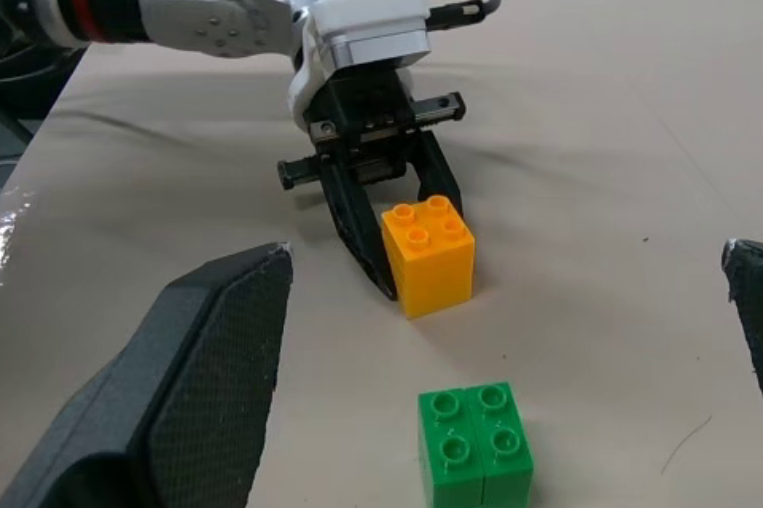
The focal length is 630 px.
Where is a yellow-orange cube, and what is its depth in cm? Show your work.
Position in the image: (427, 238)
Opposite edges: (419, 202), (445, 306)
Size in the image = √((445 − 419)² + (306 − 202)²) = 107 px
Actual size ≈ 4.8 cm
Distance from the camera = focal length × actual size ÷ size in the image = 630 × 4.8 ÷ 107 = 28.3 cm
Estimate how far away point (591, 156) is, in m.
0.39
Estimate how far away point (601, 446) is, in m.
0.24
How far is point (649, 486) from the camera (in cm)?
22.5
